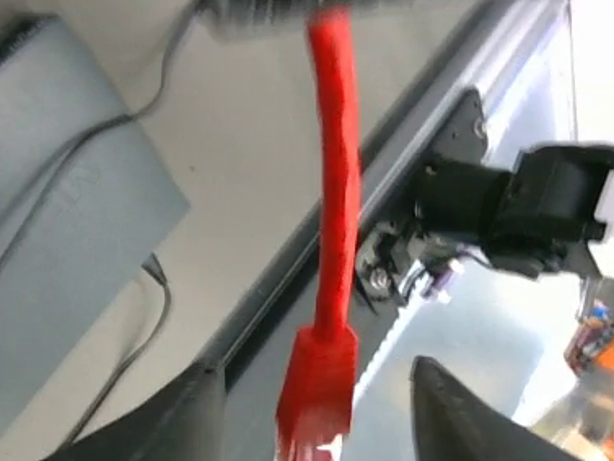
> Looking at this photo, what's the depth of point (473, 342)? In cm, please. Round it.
67 cm
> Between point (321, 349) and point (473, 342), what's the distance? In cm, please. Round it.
57 cm
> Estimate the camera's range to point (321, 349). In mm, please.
132 mm
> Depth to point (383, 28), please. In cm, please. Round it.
43 cm
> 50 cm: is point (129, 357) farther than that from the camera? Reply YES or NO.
NO
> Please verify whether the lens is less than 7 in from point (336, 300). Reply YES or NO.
YES
